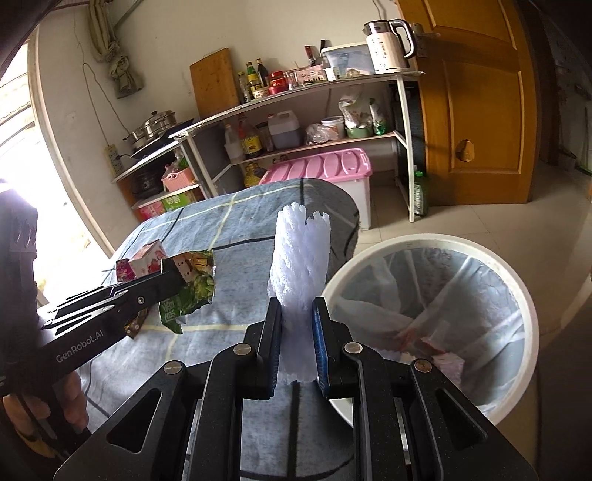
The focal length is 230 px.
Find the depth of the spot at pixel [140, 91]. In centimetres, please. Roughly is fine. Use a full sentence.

The spot at pixel [140, 91] has a depth from the camera of 112 centimetres.

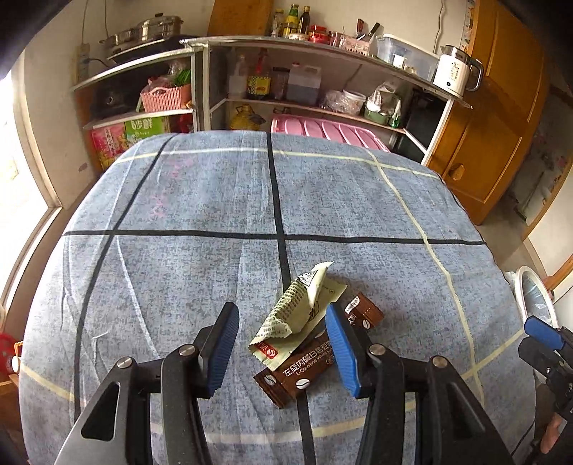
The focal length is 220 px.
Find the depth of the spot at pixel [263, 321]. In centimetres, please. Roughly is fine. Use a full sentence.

The spot at pixel [263, 321] has a depth from the camera of 14 centimetres.

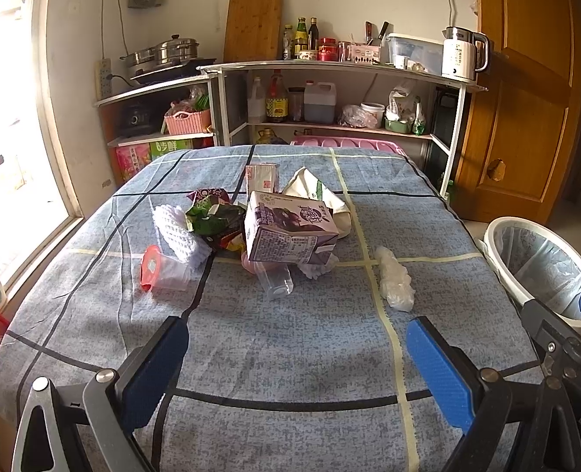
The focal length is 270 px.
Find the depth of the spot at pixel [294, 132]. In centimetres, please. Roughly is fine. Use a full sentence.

The spot at pixel [294, 132] has a depth from the camera of 138 centimetres.

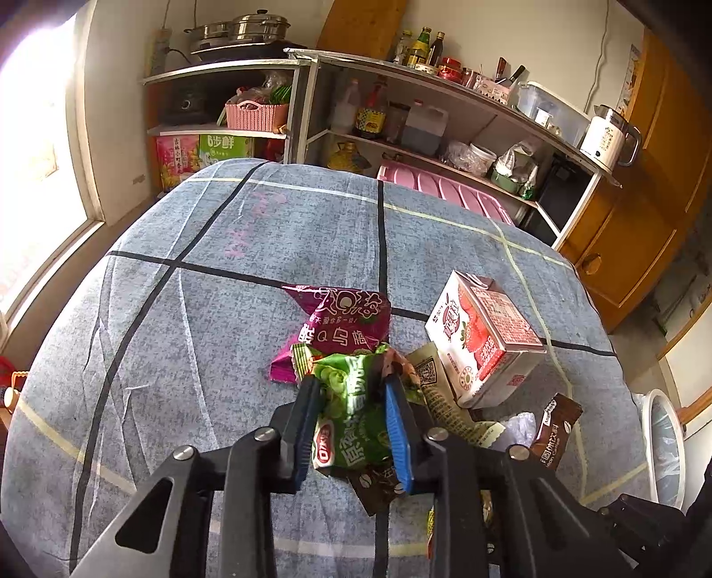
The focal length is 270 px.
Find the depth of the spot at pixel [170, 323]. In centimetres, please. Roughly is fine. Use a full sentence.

The spot at pixel [170, 323] has a depth from the camera of 15 centimetres.

